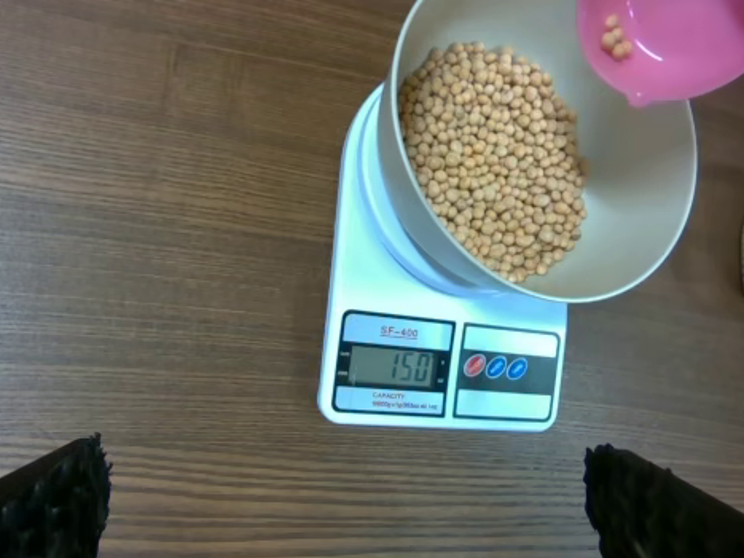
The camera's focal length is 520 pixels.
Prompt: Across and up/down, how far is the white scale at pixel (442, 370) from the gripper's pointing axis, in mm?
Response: right 46, down 101

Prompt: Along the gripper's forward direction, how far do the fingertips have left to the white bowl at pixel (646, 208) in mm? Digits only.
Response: 193

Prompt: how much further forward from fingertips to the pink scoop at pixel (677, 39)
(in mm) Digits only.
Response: 152

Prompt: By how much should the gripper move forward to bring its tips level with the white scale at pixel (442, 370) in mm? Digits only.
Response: 175

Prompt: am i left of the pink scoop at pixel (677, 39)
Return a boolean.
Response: True

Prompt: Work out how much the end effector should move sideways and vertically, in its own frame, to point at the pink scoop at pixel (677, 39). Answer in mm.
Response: right 124, up 71

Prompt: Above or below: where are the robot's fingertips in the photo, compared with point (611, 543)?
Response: Above

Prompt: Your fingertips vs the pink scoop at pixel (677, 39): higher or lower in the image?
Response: Lower

